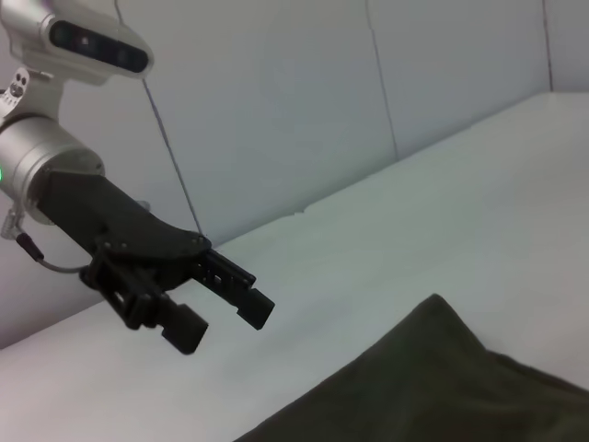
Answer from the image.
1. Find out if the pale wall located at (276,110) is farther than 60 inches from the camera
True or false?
false
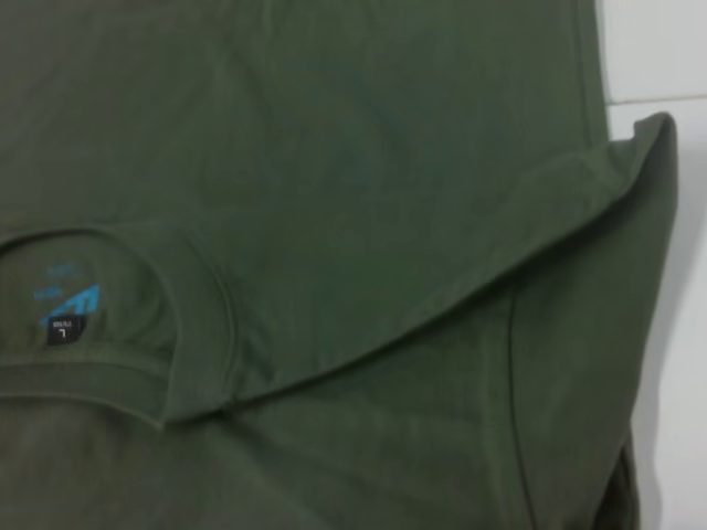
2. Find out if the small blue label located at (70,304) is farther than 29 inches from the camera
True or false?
false
